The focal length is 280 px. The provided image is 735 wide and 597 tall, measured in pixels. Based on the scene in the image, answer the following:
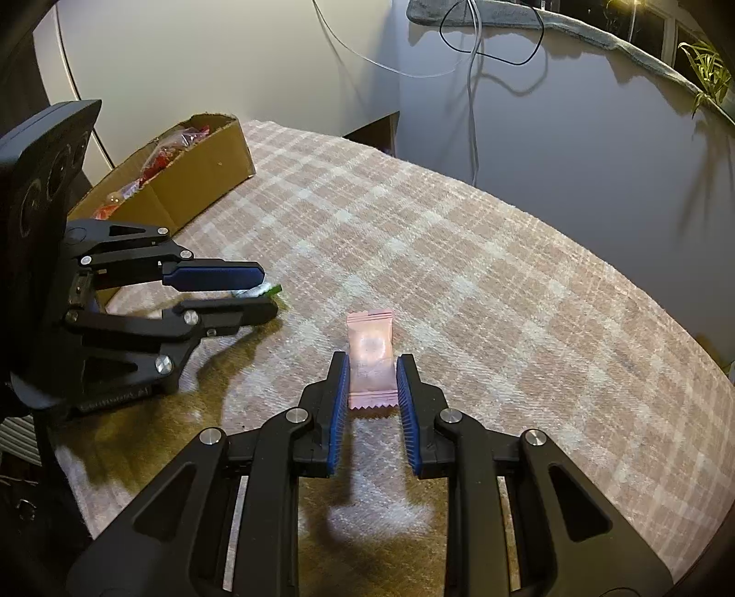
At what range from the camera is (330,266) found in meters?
0.173

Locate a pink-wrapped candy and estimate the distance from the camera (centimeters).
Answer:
(371, 356), 12.6 centimeters

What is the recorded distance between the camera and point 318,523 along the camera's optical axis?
92 mm

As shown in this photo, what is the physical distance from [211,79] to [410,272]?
1.362 feet

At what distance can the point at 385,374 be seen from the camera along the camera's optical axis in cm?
12.2

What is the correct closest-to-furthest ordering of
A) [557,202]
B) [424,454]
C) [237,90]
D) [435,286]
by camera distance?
[424,454] → [435,286] → [237,90] → [557,202]

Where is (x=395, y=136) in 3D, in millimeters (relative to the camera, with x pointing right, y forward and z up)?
(72, 700, 426)

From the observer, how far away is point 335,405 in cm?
8.4

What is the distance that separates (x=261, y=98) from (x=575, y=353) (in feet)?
1.714

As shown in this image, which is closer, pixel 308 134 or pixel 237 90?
pixel 308 134

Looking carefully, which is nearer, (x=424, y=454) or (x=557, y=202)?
(x=424, y=454)

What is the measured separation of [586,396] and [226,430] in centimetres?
18.9

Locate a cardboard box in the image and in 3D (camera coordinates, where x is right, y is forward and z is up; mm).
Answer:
(202, 184), at (-150, 210, 95)

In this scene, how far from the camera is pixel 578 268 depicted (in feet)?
0.505

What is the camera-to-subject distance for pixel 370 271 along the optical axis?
0.550 feet

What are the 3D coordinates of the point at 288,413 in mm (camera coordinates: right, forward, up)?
(-24, 77, -37)

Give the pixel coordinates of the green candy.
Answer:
[268, 292]

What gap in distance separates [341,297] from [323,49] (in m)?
0.503

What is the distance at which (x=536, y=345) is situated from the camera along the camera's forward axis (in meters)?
0.130

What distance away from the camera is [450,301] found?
151 mm
